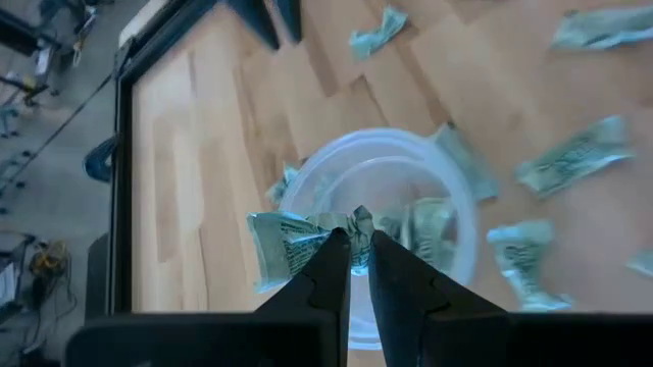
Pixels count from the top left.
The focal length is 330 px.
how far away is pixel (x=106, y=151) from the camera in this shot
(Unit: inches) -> 18.9
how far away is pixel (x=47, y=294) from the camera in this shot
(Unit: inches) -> 91.2
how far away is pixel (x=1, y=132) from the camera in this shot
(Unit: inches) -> 136.3
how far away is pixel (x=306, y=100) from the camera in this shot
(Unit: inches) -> 12.7
